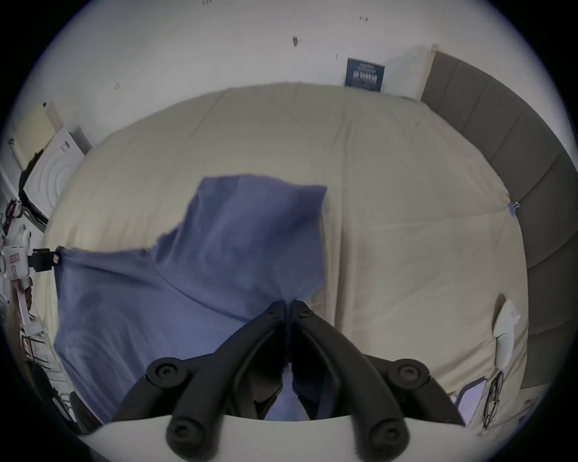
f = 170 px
Estimate how far from the lens pixel (346,214) is. I need it in m.
=> 0.199 m
Estimate how far from the lens pixel (284,127) is. I need it in m.
=> 0.295 m
Estimate how far from the lens pixel (381,154) is. I need it in m.
=> 0.247 m
